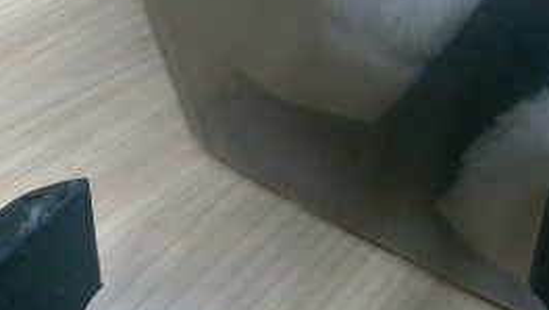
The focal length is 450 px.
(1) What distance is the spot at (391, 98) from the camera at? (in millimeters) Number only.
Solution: 95
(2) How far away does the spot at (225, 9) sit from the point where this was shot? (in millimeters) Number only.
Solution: 105
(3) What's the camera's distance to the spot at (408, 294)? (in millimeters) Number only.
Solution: 147
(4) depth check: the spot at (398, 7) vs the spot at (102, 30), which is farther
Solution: spot at (102, 30)
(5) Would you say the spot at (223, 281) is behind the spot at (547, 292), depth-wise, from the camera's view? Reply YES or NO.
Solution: YES
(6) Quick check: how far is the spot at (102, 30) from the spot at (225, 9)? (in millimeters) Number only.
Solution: 153
